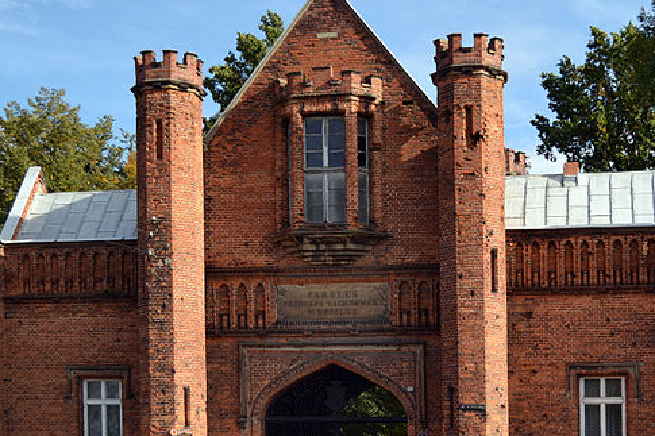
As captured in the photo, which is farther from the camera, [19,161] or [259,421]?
[19,161]

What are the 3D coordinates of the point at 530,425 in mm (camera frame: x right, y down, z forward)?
(3811, 3918, 20475)

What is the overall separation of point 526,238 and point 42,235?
10.1 meters

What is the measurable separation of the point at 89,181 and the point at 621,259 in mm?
27382

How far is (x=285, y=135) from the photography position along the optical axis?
21.4 meters

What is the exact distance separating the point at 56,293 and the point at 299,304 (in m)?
5.05

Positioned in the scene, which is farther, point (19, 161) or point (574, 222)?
point (19, 161)

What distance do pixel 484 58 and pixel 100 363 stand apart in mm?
9615

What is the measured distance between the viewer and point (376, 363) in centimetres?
2074

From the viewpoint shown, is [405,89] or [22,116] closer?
[405,89]

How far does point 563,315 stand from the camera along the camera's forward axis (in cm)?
2049

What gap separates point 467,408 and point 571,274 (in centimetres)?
336

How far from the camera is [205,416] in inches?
828

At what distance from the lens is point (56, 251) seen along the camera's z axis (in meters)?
22.5

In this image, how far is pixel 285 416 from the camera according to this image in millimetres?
21543

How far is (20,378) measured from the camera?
22.4 m

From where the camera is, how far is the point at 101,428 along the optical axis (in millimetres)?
22169

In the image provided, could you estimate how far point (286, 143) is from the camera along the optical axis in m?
21.4

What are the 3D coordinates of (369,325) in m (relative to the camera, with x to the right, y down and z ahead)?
(0.80, 2.05, 20.81)

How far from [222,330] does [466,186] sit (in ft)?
18.1

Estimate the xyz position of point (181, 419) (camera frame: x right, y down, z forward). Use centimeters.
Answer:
(-266, 369, 2034)
